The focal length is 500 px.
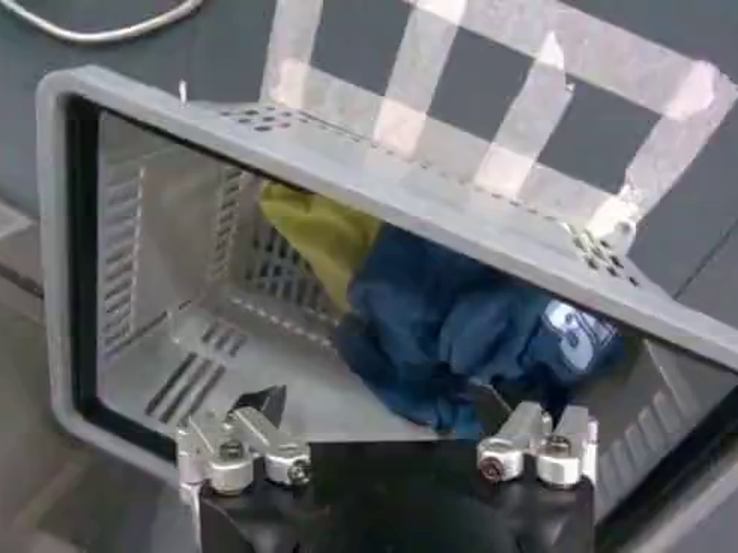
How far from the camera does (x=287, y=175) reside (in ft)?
0.74

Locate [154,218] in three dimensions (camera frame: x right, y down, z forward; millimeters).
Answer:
(-158, -42, 360)

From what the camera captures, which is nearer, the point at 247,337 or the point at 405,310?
the point at 405,310

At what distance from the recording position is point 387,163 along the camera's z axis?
0.34 meters

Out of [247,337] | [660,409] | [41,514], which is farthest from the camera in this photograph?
[247,337]

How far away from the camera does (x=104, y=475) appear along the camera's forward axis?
0.41 metres

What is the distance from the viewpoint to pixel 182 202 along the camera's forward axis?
0.38m

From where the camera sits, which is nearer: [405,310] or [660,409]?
[660,409]

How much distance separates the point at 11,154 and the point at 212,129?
17.25 inches

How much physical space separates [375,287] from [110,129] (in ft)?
0.68

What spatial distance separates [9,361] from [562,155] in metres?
0.51

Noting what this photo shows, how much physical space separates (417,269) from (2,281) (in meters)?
0.42

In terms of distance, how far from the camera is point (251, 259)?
0.50 metres

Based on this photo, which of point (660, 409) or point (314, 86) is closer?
point (660, 409)

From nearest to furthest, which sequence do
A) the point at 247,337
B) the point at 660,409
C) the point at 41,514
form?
the point at 660,409
the point at 41,514
the point at 247,337

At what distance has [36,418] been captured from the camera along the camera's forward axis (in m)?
0.42

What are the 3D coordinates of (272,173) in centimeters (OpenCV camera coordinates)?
(-4.4, -4.7, 22.6)

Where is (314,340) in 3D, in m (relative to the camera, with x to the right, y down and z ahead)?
(-0.055, 0.065, 0.503)

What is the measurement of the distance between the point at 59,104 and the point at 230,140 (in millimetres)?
97

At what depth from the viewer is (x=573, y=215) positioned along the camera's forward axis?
391mm

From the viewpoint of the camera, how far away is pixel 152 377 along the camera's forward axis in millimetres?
418

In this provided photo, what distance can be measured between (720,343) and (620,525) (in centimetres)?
14.2

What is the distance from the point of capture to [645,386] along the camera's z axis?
0.30m
